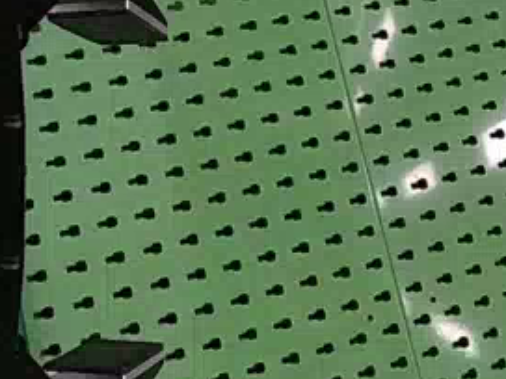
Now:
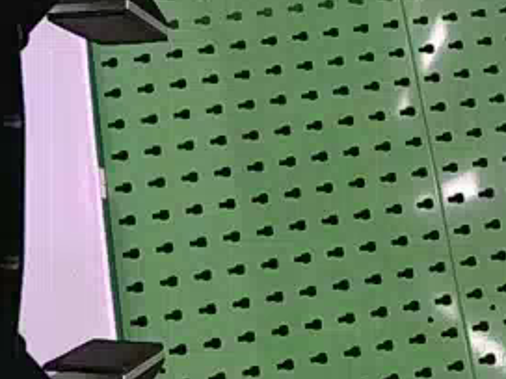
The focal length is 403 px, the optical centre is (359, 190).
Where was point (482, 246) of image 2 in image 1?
[419, 238]
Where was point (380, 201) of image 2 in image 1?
[311, 200]
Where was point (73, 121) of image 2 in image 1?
out of view
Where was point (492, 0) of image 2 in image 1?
out of view
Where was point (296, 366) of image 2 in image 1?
out of view
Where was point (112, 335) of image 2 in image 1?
hidden
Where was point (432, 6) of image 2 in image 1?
out of view
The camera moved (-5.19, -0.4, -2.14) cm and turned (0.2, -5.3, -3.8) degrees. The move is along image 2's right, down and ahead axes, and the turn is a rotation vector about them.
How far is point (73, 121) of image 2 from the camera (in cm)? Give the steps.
Match in image 1: out of view, so can't triangulate
Depth by eye ≈ 55.6 cm
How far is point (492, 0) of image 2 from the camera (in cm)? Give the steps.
Match in image 1: out of view, so can't triangulate
Depth by eye ≈ 68.7 cm
